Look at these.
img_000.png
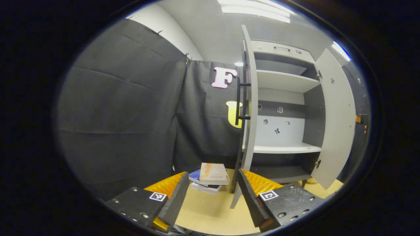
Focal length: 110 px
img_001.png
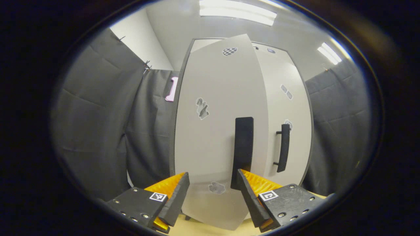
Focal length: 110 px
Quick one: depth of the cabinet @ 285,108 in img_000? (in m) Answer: 0.648
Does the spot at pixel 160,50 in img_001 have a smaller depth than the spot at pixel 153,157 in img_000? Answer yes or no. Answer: no
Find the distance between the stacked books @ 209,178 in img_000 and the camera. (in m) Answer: 0.542
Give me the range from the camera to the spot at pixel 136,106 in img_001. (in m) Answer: 0.675
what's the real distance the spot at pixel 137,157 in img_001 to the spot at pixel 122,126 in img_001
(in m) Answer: 0.290
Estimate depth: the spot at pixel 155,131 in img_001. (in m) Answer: 0.688
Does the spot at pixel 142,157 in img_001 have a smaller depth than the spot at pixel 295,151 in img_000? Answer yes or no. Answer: no
